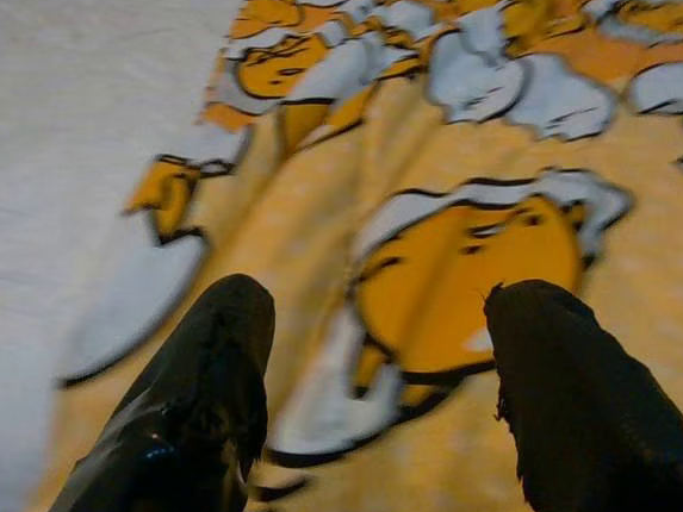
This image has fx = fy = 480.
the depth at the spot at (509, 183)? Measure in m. Approx. 0.331 meters.
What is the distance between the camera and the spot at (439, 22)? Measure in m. Approx. 0.585 meters.
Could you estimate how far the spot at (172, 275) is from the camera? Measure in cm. Approx. 27.2 centimeters.
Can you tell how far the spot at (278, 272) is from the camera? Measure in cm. Approx. 26.1 centimeters.
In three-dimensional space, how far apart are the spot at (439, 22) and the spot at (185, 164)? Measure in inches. Approx. 16.1 inches.
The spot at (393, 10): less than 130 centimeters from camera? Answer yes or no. Yes.
